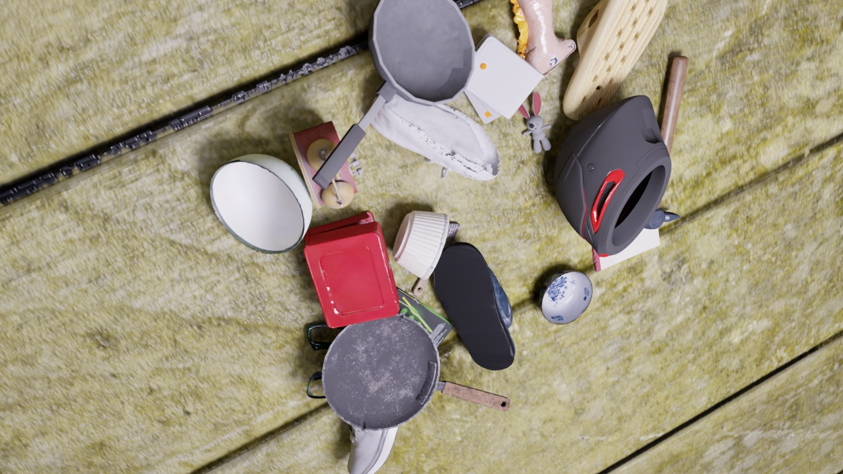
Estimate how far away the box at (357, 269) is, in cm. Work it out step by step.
Opposite edges: (338, 220), (365, 321)
Physical size across the view ≈ 16.9 cm
Apparent size = √((365 − 338)² + (321 − 220)²) = 105 px
Focal length ≈ 600 px
Depth = focal length × physical size ÷ apparent size = 600 × 16.9 ÷ 105 = 96.6 cm
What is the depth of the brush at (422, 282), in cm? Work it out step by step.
Opposite edges: (456, 221), (414, 295)
Physical size across the view ≈ 15.0 cm
Apparent size = √((456 − 414)² + (295 − 221)²) = 85 px
Depth = focal length × physical size ÷ apparent size = 600 × 15.0 ÷ 85 = 105.9 cm
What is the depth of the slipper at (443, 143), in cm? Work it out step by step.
Opposite edges: (387, 102), (496, 176)
Physical size across the view ≈ 20.8 cm
Apparent size = √((496 − 387)² + (176 − 102)²) = 132 px
Depth = focal length × physical size ÷ apparent size = 600 × 20.8 ÷ 132 = 94.5 cm
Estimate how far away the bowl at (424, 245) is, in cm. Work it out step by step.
Opposite edges: (441, 213), (418, 277)
Physical size across the view ≈ 11.3 cm
Apparent size = √((441 − 418)² + (277 − 213)²) = 68 px
Depth = focal length × physical size ÷ apparent size = 600 × 11.3 ÷ 68 = 99.7 cm
